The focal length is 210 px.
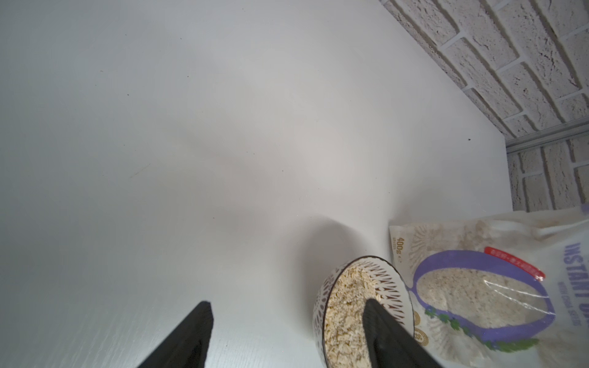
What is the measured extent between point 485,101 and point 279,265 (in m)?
0.688

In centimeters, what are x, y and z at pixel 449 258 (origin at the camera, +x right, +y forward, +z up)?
(17.9, 23.2, -7.5)

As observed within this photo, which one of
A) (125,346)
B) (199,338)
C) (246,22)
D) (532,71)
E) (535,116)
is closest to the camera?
(199,338)

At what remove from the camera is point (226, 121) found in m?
0.213

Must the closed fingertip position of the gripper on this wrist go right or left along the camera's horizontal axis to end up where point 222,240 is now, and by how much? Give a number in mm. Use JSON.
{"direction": "left", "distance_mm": 63}

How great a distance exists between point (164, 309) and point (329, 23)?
0.400 m

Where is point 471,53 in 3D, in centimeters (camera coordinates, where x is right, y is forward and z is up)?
(40.8, 46.6, 28.5)

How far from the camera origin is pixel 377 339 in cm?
7.9

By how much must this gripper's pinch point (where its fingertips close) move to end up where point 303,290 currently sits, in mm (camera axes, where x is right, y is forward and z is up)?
(13, 122, -51)

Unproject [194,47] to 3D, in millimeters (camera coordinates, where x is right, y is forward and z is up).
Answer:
(-100, 213, 135)

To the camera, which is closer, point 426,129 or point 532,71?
point 426,129

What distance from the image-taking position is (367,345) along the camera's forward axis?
8.9 centimetres

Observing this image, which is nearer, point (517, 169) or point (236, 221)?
point (236, 221)

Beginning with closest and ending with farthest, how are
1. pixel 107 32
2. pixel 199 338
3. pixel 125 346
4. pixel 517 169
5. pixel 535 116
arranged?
pixel 199 338, pixel 125 346, pixel 107 32, pixel 535 116, pixel 517 169

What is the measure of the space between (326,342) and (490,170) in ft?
1.952

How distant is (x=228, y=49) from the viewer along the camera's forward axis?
231mm

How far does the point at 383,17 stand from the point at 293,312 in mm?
510

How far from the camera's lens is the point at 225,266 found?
187 mm

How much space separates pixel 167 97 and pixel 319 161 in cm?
17.2

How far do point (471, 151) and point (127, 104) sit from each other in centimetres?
63.5

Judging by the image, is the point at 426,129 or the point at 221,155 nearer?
the point at 221,155

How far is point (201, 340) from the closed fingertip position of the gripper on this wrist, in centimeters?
3.9

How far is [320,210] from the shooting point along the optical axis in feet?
0.805

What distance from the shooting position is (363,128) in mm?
311

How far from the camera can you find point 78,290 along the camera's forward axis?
0.142m

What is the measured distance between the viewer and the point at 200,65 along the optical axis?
212mm

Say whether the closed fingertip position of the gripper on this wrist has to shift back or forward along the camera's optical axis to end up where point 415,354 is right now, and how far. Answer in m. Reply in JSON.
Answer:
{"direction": "back", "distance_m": 0.033}
